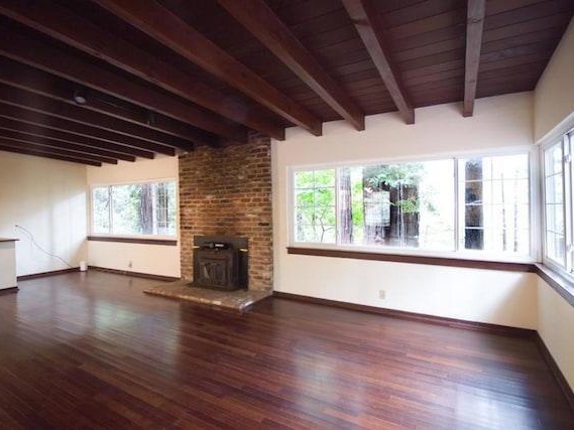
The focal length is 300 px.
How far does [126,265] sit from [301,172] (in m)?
4.31

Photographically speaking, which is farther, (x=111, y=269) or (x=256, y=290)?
(x=111, y=269)

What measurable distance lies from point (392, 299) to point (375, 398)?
1.82 metres

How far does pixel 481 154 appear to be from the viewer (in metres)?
3.43

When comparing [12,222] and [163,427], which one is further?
[12,222]

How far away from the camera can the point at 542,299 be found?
295 cm

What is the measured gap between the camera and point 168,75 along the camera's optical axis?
2.58 metres

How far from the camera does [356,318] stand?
3691 mm

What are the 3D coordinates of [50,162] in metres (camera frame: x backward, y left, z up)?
(-6.15, 4.94, 1.10)

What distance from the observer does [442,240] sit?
3.66m

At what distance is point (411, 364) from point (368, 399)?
69 cm

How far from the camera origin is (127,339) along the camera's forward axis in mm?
3048

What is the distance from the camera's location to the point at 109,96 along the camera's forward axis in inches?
126

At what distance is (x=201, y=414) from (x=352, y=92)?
10.4 feet

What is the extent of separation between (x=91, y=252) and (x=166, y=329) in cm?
470

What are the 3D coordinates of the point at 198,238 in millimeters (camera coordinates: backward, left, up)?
(-5174, 1547, -401)

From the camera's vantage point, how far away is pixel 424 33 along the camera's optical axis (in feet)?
7.08

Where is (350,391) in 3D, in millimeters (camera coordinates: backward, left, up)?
(-2228, -463, -1297)

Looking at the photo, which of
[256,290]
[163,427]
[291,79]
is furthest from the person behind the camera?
[256,290]

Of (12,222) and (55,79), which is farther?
(12,222)

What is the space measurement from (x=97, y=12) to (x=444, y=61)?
2643mm

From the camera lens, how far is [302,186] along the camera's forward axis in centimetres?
456

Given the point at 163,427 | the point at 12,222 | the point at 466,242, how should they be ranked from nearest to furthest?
the point at 163,427
the point at 466,242
the point at 12,222
